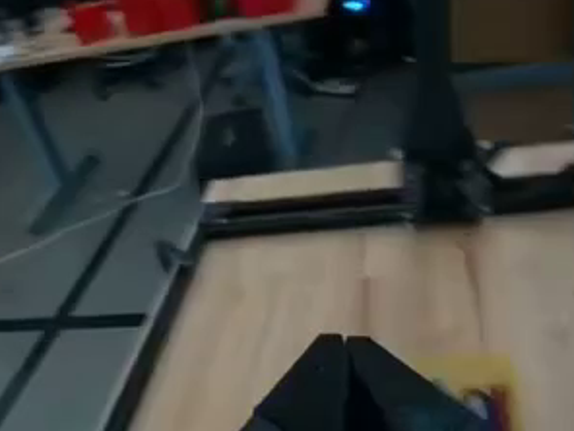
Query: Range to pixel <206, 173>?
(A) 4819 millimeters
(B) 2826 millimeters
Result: B
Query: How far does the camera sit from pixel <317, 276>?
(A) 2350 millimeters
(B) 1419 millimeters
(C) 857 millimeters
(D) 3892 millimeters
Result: C
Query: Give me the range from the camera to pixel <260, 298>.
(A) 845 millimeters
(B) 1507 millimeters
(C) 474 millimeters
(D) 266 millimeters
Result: A
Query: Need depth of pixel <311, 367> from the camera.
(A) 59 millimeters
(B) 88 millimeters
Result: B
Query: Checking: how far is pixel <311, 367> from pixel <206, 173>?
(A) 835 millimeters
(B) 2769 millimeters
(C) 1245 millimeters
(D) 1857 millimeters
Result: B
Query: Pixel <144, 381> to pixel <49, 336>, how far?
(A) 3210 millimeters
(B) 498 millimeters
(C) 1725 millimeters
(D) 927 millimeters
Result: C
